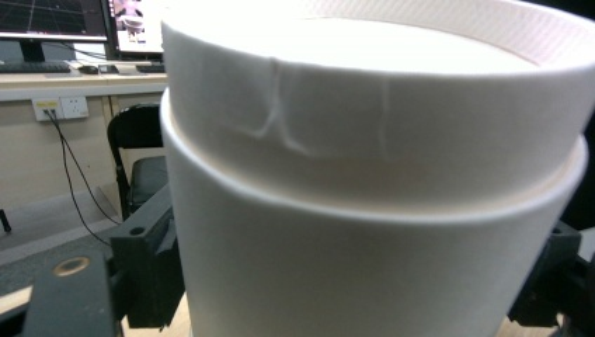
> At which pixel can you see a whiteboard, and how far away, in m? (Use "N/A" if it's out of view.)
N/A
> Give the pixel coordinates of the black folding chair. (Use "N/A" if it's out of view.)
(142, 169)
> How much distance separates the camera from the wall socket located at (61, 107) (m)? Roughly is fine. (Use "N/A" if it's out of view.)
1.2 meters.
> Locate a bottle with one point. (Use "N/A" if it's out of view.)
N/A
